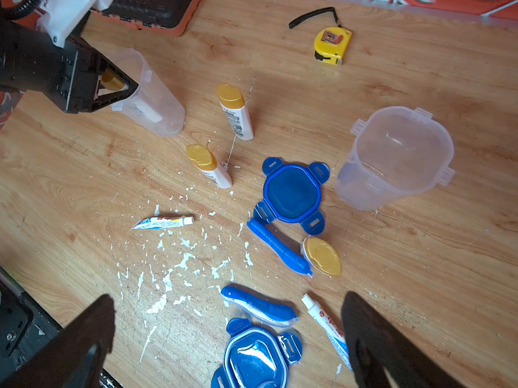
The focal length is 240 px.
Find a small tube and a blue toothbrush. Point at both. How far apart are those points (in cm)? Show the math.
Small tube: at (327, 325), depth: about 29.5 cm
Blue toothbrush: at (259, 307), depth: about 32.4 cm
Difference in the image plane: about 8.1 cm
Depth difference = 32.4 - 29.5 = 2.9 cm
Straight-line distance = sqrt(difference in the image plane^2 + depth difference^2) = sqrt(8.1^2 + 2.9^2) = 8.6 cm
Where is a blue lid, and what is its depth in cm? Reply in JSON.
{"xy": [259, 358], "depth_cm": 31.7}
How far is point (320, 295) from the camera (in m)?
0.324
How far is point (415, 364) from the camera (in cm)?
6.1
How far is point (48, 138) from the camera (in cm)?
52.9
